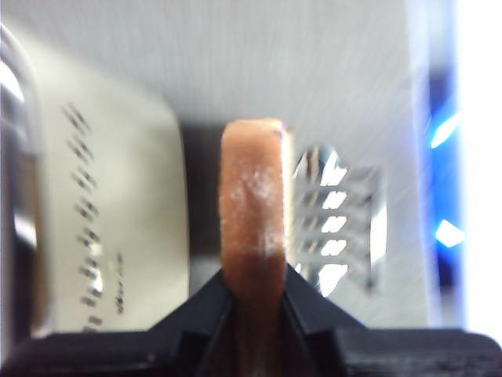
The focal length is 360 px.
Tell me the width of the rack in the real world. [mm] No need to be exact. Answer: 72
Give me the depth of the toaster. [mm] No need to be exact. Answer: 187
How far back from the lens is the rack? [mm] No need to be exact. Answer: 286
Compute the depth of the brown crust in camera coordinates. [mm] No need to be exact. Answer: 92
